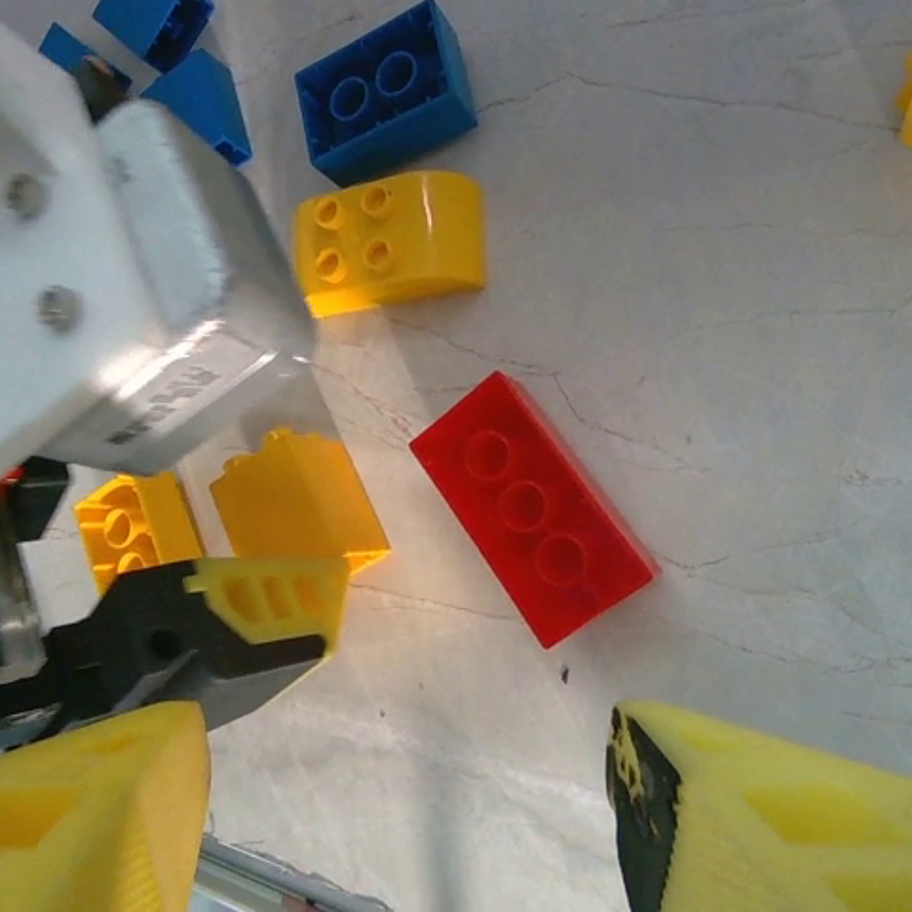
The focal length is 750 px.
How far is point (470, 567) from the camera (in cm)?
21.5
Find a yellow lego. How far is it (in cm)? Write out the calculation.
Pixel: (392, 238)
Opposite edges: (380, 181), (401, 299)
Apparent span = sqrt((401 - 380)^2 + (299 - 181)^2) = 120 px
Physical span: about 3.4 cm
Distance from the camera = focal length * physical span / apparent span = 750 * 3.4 / 120 = 21.2 cm
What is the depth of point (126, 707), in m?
0.140
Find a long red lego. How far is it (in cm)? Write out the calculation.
Pixel: (551, 536)
Opposite edges: (462, 399), (603, 611)
Apparent span = sqrt((603 - 462)^2 + (611 - 399)^2) = 255 px
Physical span: about 6.3 cm
Distance from the camera = focal length * physical span / apparent span = 750 * 6.3 / 255 = 18.5 cm
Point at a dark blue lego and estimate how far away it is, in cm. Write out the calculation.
Pixel: (388, 99)
Opposite edges: (307, 140), (461, 58)
Apparent span = sqrt((461 - 307)^2 + (140 - 58)^2) = 174 px
Physical span: about 5.0 cm
Distance from the camera = focal length * physical span / apparent span = 750 * 5.0 / 174 = 21.6 cm
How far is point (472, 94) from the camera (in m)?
0.226
